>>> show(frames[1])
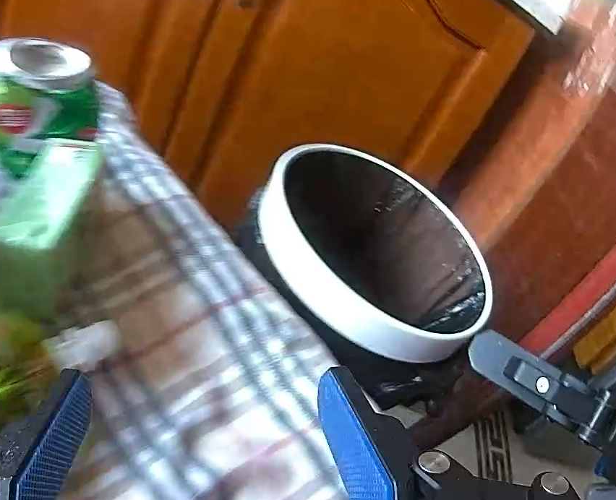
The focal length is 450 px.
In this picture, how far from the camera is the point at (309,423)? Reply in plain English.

Roughly 8.0 inches from the viewpoint.

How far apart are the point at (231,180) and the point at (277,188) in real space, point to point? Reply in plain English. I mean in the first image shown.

It comes to 19.6 inches.

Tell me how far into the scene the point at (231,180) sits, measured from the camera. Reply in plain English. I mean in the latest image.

The depth is 30.7 inches.

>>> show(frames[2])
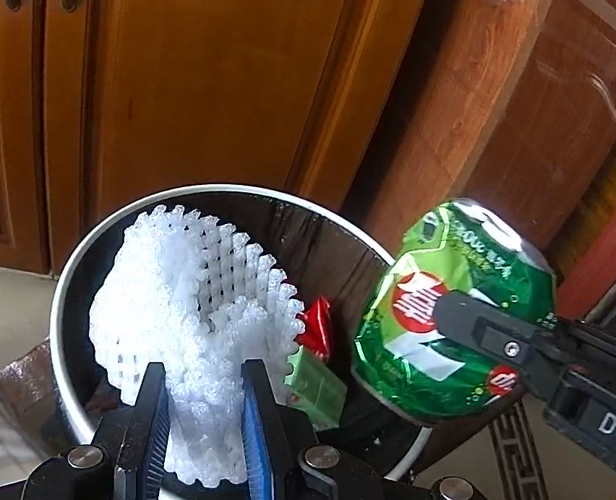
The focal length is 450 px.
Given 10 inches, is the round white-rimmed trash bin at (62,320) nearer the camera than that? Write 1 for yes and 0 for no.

1

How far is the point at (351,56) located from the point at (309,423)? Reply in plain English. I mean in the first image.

I get 22.5 inches.

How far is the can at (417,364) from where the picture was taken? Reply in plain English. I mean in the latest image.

Around 6.7 inches.

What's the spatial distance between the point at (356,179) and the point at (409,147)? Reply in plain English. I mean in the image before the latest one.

It's about 13.7 inches.

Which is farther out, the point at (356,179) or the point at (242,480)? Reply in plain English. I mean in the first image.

The point at (356,179) lies farther out.

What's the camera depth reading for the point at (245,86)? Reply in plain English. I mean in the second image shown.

I'd say 20.9 inches.

